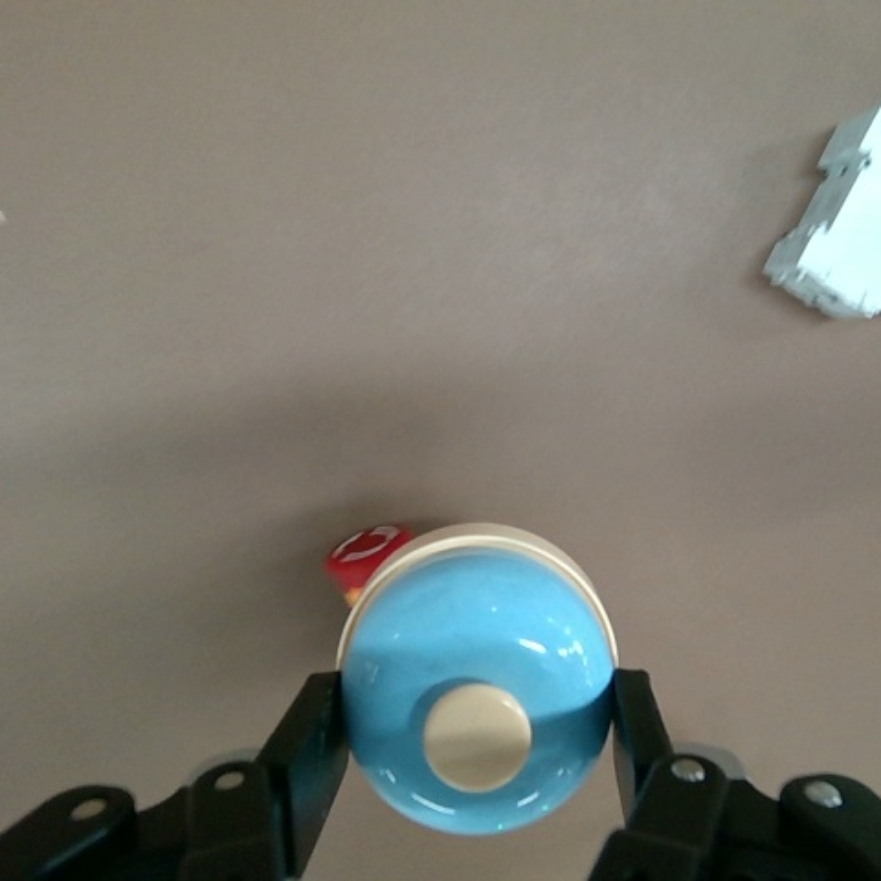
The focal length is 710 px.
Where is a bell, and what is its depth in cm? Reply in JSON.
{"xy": [474, 707], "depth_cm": 12.8}
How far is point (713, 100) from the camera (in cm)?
31.0
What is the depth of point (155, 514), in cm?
31.7
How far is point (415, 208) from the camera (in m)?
0.31
